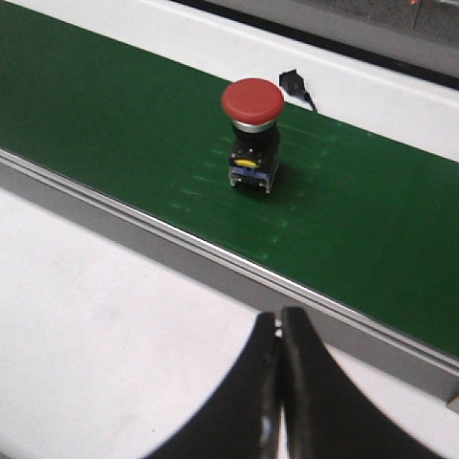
Can the hand, opened 5 cm, get around the red button located at x=252, y=100? Answer yes or no.

Yes

